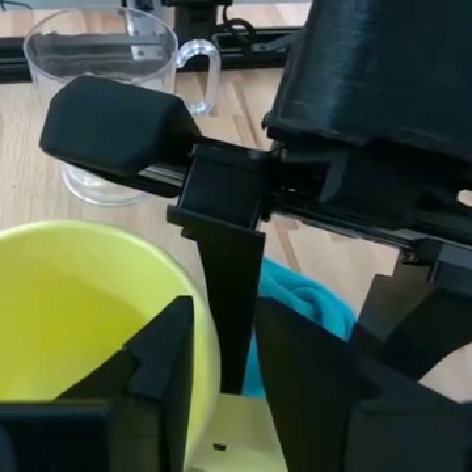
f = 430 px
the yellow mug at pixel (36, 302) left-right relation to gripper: left
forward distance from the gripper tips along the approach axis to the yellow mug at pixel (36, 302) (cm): 3.0
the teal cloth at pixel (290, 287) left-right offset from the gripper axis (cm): right by 7.3
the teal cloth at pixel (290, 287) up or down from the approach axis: down
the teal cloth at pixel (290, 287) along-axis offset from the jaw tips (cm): 21.5
